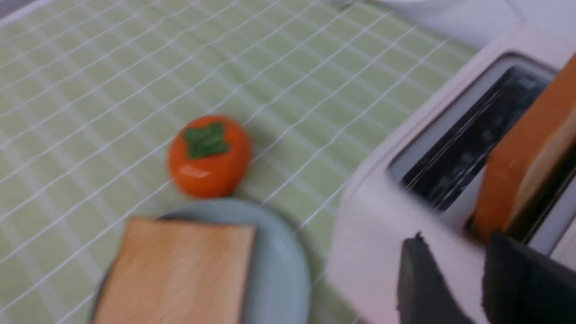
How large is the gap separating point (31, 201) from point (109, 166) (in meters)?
0.090

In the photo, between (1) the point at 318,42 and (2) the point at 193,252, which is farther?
(1) the point at 318,42

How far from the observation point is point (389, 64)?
0.553 meters

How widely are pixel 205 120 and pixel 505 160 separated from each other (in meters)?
0.314

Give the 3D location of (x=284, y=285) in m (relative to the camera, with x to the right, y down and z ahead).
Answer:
(-0.011, 0.105, 0.371)

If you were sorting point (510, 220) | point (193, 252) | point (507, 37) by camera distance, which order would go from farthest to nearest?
1. point (193, 252)
2. point (507, 37)
3. point (510, 220)

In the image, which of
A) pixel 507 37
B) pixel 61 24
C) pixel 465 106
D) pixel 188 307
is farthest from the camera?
pixel 61 24

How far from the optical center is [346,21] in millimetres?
616

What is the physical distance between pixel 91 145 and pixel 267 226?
265 millimetres

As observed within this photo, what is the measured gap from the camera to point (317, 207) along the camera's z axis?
427 mm

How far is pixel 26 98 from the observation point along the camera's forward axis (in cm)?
56.9

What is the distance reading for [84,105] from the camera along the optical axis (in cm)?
55.2

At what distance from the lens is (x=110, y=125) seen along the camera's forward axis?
52.5 cm

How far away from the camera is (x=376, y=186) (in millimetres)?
237

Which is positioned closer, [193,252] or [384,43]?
[193,252]

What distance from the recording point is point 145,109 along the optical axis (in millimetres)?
538

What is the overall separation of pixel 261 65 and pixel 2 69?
395mm

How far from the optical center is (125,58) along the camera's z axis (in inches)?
23.88

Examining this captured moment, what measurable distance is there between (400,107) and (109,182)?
0.357 meters

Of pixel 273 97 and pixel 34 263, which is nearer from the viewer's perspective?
pixel 34 263

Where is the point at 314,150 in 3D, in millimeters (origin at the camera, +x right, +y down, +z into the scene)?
(21, -22, 474)

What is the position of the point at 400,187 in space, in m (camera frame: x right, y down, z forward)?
(0.061, 0.010, 0.239)

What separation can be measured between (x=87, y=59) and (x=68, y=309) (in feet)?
1.271
